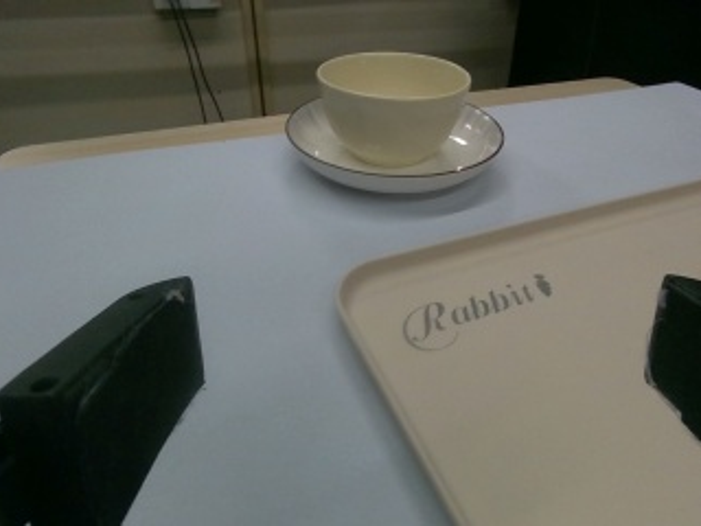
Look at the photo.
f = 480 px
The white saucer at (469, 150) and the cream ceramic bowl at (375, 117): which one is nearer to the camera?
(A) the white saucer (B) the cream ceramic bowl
(B)
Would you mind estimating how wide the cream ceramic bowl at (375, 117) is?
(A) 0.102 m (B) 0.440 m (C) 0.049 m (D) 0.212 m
(A)
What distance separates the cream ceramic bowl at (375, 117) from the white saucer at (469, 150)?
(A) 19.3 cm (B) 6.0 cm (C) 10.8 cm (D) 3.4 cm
(C)
